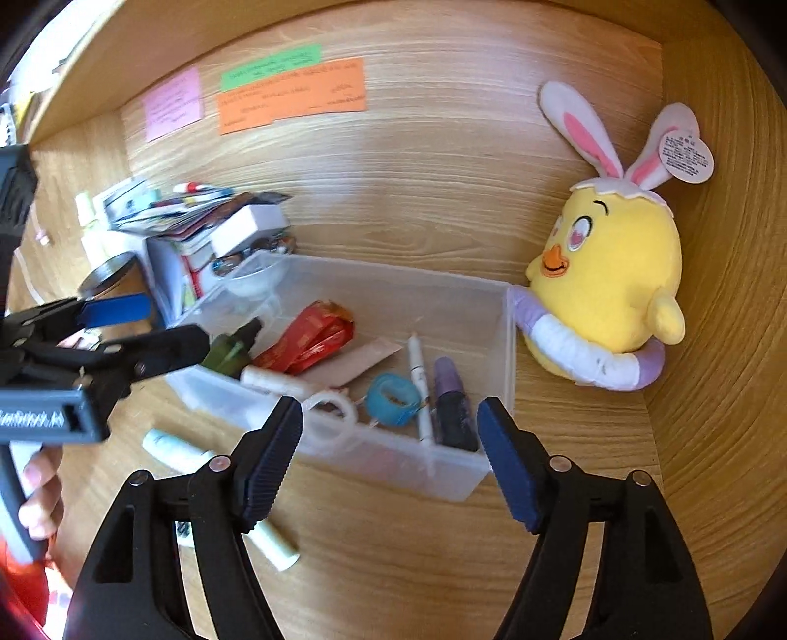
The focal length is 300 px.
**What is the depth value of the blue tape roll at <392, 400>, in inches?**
Roughly 8.4 in

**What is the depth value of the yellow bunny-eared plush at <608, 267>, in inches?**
Roughly 6.5 in

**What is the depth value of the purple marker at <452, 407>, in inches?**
Roughly 8.2 in

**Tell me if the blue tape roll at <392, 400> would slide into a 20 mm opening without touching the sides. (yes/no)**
No

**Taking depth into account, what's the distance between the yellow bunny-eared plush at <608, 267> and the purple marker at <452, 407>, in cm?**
Roughly 14.9 cm

